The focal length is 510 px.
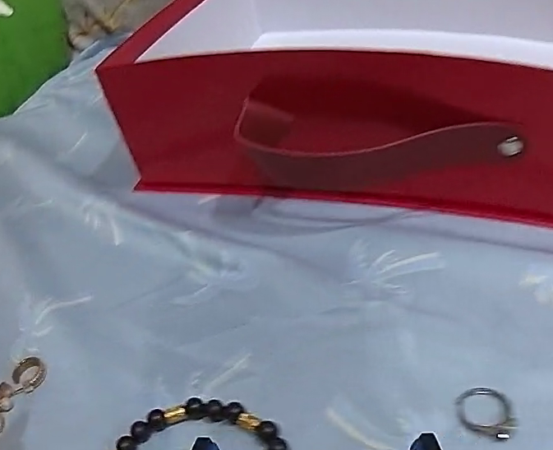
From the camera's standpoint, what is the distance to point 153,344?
0.216 m

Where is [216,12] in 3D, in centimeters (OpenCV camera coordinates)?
(-5.2, -18.1, 40.4)

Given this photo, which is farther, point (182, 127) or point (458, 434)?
point (182, 127)

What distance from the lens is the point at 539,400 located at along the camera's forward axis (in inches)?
6.48

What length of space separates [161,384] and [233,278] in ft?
0.213

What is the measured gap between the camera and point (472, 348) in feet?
0.622

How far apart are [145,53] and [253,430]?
0.255 meters

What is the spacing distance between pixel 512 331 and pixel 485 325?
0.012 m

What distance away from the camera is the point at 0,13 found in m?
0.545

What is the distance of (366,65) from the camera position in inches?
8.91

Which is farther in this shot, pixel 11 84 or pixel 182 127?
pixel 11 84

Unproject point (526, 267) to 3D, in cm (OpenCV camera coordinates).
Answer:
(11.9, 1.7, 22.2)

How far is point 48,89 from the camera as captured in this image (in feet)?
1.801

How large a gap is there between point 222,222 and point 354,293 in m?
0.094

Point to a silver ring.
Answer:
[486, 411]

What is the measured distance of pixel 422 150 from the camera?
0.228 m

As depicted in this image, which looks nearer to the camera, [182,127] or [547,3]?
[182,127]

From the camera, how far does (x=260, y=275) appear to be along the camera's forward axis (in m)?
0.240
